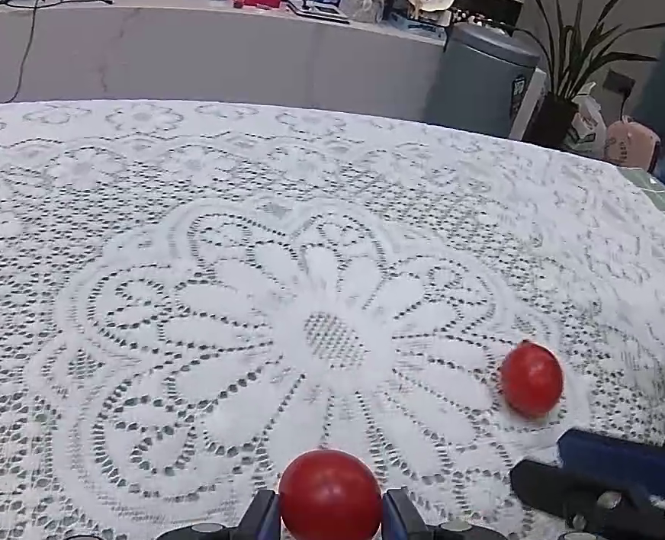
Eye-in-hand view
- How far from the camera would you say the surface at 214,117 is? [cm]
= 44.5
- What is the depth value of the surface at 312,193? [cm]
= 37.0
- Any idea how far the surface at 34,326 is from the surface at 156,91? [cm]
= 134.1
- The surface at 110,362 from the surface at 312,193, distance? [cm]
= 19.3
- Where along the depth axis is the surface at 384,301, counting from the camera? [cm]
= 29.1
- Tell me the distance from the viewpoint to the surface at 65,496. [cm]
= 16.3
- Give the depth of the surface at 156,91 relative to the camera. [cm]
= 141.8
